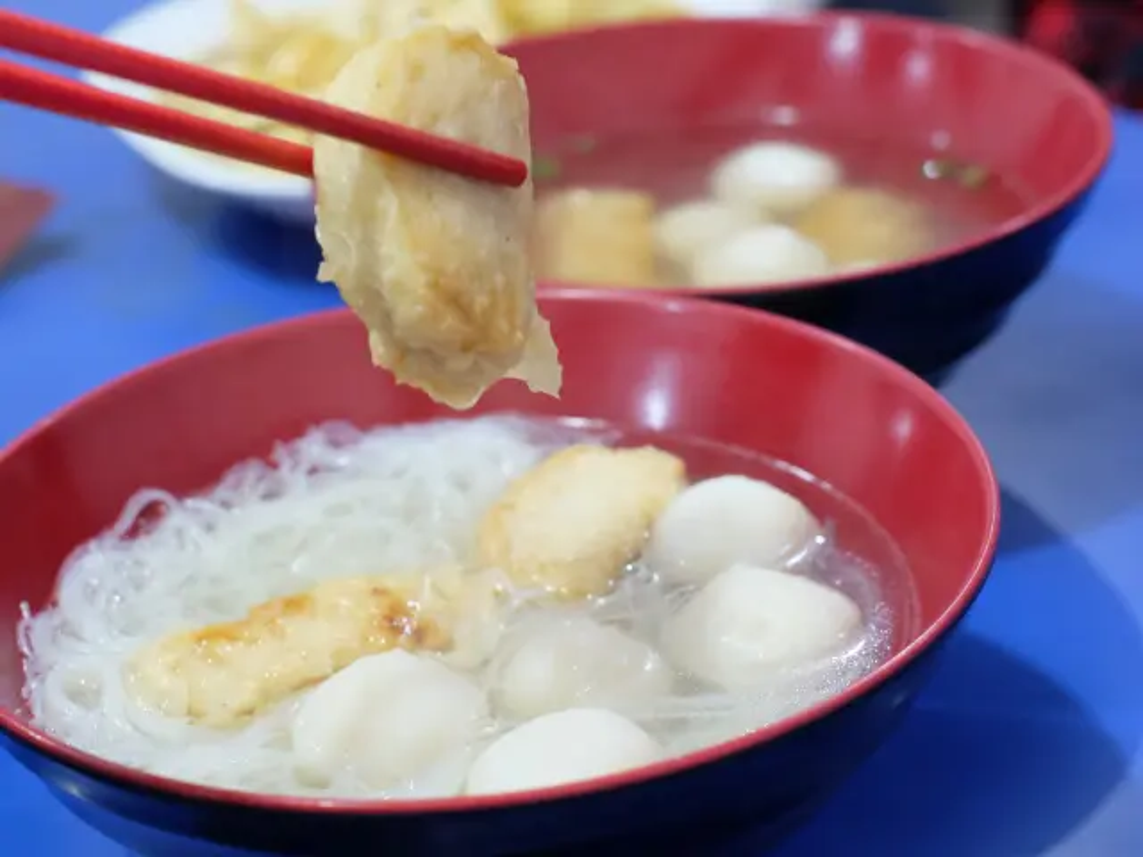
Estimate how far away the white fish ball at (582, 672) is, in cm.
43.2
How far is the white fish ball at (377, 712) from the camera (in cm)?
41.8
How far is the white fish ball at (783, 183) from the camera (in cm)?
60.4
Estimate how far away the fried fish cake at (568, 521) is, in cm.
47.0
